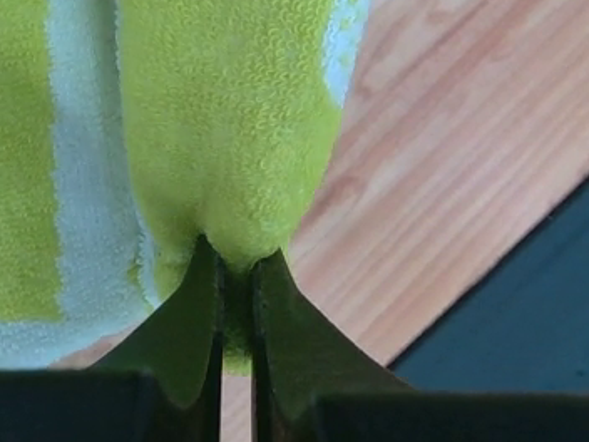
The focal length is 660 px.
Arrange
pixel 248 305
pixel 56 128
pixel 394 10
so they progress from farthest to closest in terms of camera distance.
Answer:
pixel 394 10 → pixel 56 128 → pixel 248 305

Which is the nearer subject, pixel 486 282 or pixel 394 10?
pixel 394 10

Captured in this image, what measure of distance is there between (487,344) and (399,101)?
9.1cm

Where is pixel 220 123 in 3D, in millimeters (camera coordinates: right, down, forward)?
(-13, -17, 111)

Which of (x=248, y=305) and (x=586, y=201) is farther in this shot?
(x=586, y=201)

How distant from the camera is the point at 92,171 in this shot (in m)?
0.13

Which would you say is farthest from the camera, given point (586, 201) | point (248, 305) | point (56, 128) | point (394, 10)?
point (586, 201)

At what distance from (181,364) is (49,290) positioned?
0.238 ft

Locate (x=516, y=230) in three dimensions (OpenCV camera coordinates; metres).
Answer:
(0.064, 0.002, 0.196)

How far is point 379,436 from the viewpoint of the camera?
33 millimetres

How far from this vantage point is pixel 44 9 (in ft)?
0.38

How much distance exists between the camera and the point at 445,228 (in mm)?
187

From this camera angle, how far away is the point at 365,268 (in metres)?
0.18

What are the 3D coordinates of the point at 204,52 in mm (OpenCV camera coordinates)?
(-15, -28, 107)

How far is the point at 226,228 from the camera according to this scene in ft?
0.39

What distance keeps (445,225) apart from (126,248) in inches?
3.55

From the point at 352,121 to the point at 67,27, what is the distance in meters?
0.07

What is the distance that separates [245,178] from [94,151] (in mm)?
37

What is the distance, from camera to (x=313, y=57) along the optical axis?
0.346 feet

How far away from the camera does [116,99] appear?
0.13 metres

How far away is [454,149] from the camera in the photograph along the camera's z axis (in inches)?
6.88
